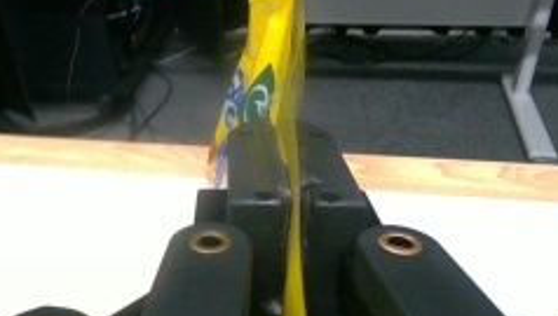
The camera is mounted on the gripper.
**How far apart, point to point, are pixel [315, 115] and pixel [87, 12] in feet?**
~2.5 ft

**Tell me the distance from the viewpoint to pixel [315, 115]. [feet]**
~5.4 ft

**What's the camera depth reading for pixel [552, 45] in feet?**
~6.6 ft

